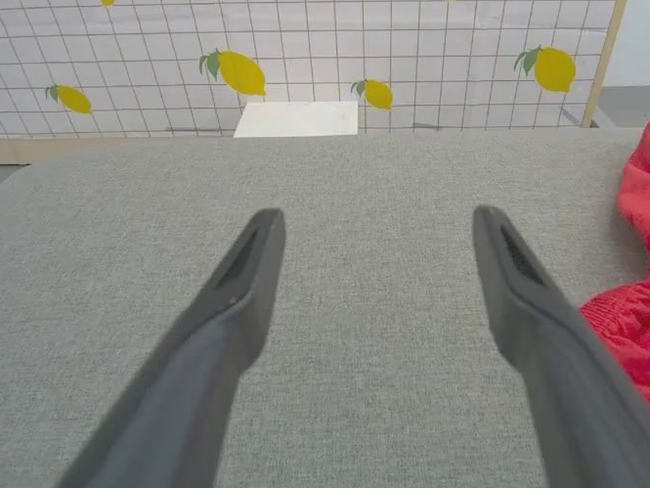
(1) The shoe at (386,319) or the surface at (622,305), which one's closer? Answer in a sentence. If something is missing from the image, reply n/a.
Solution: n/a
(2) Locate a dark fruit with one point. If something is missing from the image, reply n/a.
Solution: n/a
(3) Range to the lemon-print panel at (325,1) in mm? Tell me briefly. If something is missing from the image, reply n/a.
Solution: About 778 mm.
